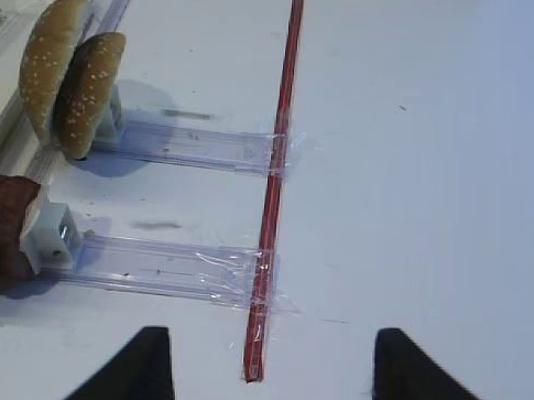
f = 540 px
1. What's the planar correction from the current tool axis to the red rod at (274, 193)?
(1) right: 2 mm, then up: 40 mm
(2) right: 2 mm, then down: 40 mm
2
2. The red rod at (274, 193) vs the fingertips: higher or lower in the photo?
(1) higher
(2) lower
1
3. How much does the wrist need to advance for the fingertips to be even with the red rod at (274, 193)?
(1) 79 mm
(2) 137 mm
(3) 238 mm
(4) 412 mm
3
